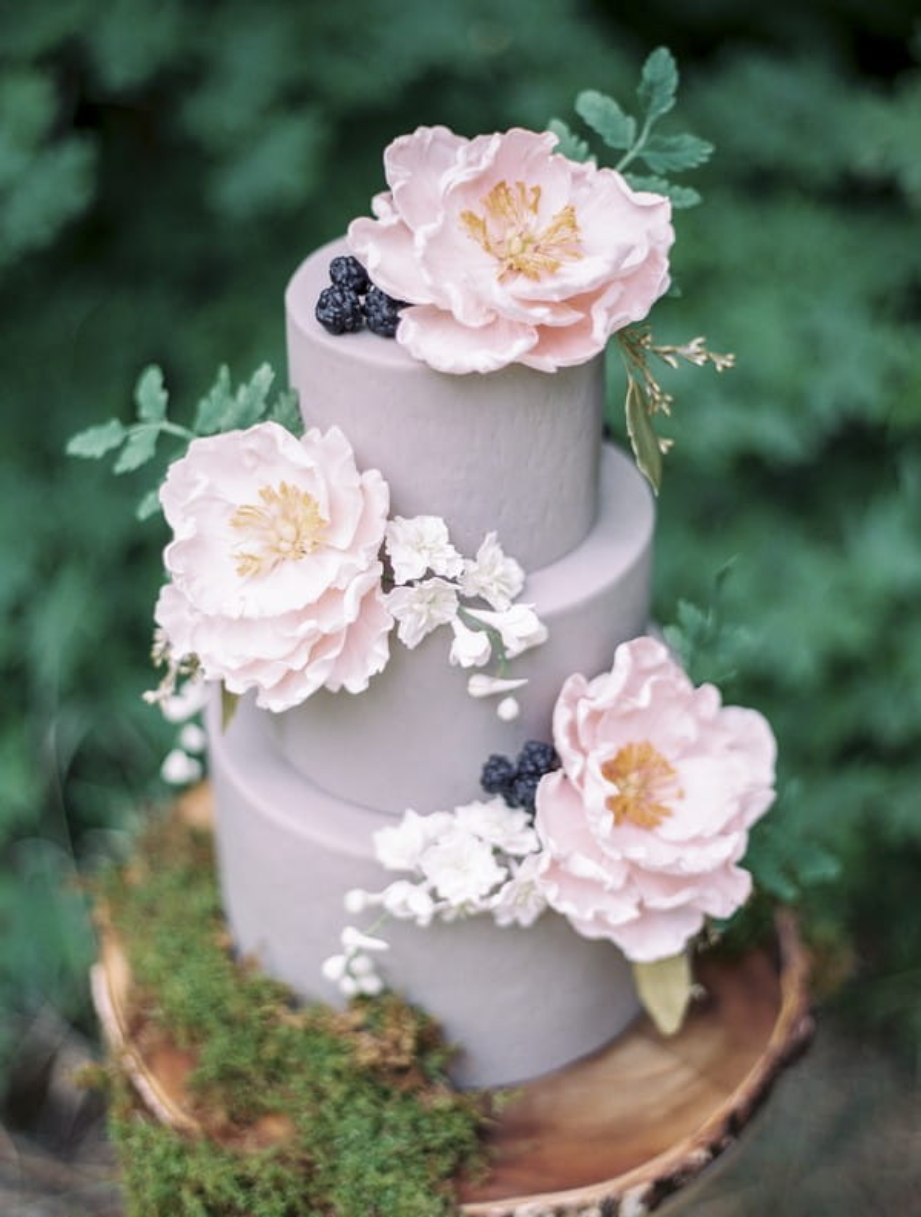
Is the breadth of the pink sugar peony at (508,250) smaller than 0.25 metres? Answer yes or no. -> Yes
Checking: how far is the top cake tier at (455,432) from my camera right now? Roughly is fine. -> 0.83 metres
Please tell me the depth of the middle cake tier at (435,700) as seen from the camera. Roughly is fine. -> 0.87 metres
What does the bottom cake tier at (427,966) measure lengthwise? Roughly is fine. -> 0.19 metres
